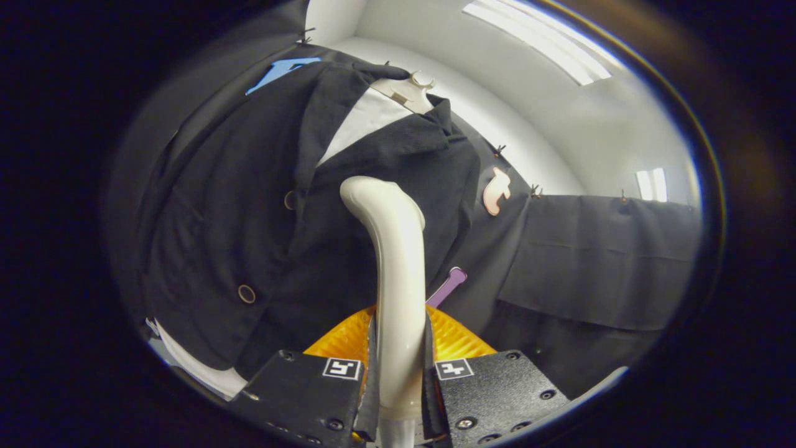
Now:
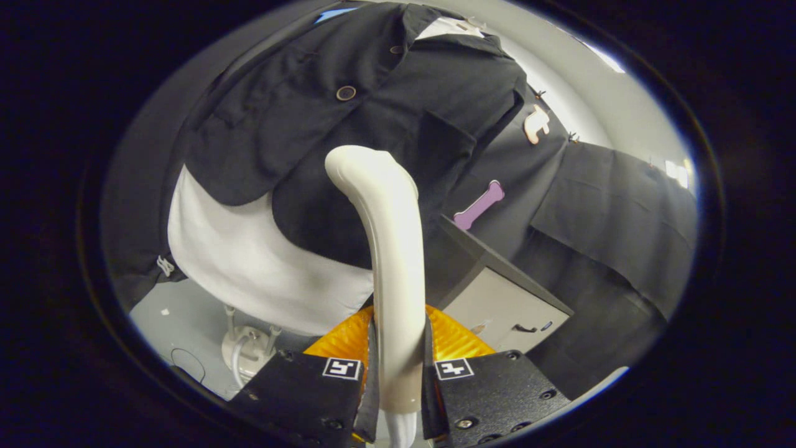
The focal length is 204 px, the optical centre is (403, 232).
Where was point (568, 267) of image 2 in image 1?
[542, 333]
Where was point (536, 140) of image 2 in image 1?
[496, 211]
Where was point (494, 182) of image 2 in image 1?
[454, 269]
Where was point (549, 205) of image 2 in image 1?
[516, 274]
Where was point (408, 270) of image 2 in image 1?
moved
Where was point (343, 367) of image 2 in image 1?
on the gripper
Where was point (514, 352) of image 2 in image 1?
on the gripper
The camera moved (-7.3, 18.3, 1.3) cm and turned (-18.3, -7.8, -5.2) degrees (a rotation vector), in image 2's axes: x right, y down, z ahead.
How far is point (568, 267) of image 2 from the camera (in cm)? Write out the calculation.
In image 1: (542, 333)
Lens distortion: too large to triangulate
Estimated depth ≈ 70.6 cm
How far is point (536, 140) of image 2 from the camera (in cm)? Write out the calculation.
In image 1: (496, 211)
Lens distortion: too large to triangulate
Estimated depth ≈ 78.1 cm
